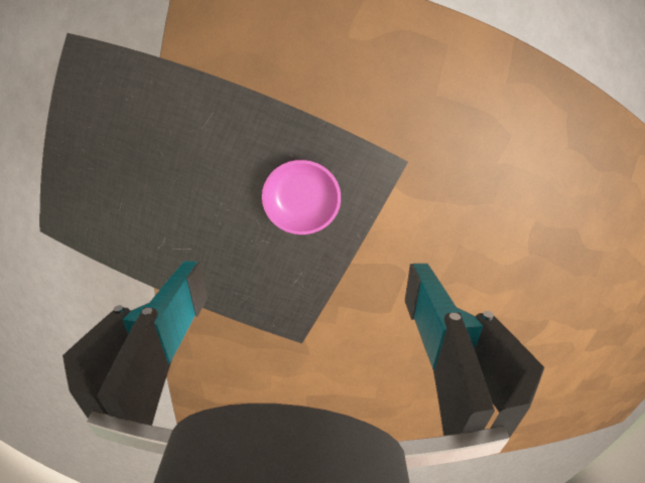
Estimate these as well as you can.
Work out whether the bowl near (301, 197) or pixel (20, 166) is the more distant one.
[A] pixel (20, 166)
[B] the bowl near (301, 197)
Answer:
[A]
Which of pixel (470, 185) and pixel (361, 48) is at the greater distance from the camera?
[A] pixel (470, 185)
[B] pixel (361, 48)
Answer:
[A]
distance camera pixel (240, 309)
[A] 0.398m
[B] 0.578m
Answer:
[A]
which of pixel (96, 130) and pixel (551, 307) does the camera see from farther away
[A] pixel (551, 307)
[B] pixel (96, 130)
Answer:
[A]
Pixel (470, 185) to the bowl near (301, 197), how far?
[A] 0.377m
[B] 0.182m
Answer:
[B]
What depth does the camera see pixel (364, 211) at?
[A] 0.231m
[B] 0.157m
[C] 0.505m
[D] 0.342m
Answer:
[D]
